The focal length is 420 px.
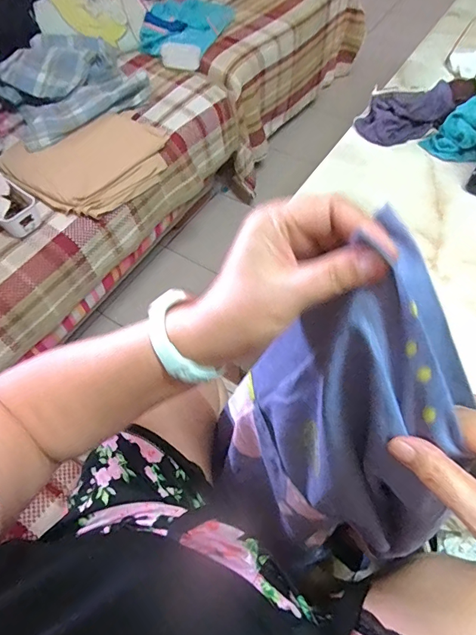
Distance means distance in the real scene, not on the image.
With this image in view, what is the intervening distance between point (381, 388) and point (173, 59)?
1283 millimetres

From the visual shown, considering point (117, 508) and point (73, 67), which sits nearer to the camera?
point (117, 508)

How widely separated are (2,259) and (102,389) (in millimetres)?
696

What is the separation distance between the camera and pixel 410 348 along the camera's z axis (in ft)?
0.748

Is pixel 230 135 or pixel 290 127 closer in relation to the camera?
pixel 230 135

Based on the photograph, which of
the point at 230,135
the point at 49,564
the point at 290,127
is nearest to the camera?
the point at 49,564

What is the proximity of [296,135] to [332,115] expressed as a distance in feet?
0.807

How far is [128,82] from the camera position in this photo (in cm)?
111.1

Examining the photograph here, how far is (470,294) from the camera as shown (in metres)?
0.706

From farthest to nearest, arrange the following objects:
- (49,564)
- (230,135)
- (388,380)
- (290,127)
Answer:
(290,127), (230,135), (49,564), (388,380)

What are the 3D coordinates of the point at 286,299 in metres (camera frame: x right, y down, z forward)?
(0.027, -0.010, 0.236)

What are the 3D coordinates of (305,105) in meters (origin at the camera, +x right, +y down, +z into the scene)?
(0.266, -0.831, 1.654)

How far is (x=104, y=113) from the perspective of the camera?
107.1 cm

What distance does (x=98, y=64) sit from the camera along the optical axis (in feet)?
3.616

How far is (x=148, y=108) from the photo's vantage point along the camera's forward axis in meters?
1.130

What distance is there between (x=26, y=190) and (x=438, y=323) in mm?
950

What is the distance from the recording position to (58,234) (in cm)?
90.9

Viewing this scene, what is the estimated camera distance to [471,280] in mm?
718

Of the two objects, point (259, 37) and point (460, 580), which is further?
point (259, 37)

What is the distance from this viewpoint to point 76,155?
1026 millimetres

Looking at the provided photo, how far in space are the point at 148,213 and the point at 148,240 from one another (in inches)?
3.00

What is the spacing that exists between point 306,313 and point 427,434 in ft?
0.363

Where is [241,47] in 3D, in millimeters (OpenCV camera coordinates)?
(10, -797, 1249)
